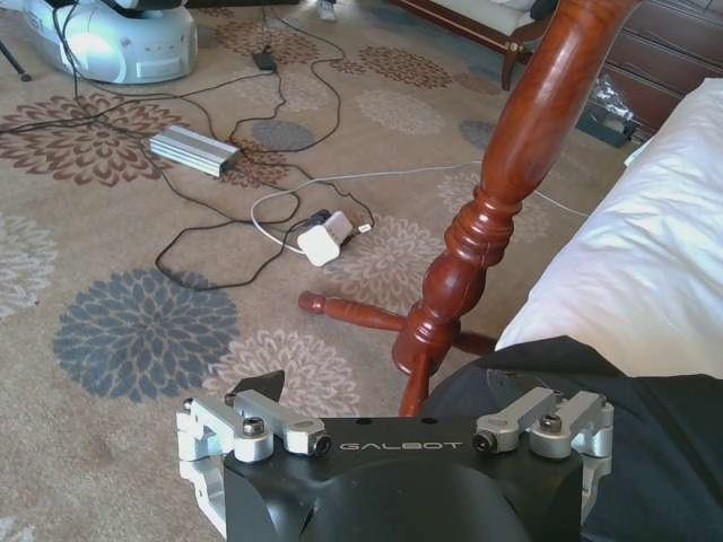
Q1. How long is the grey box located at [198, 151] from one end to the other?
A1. About 0.26 meters.

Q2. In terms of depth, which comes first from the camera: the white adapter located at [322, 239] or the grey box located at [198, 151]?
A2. The white adapter.

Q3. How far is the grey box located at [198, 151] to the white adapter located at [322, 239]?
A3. About 0.57 meters.

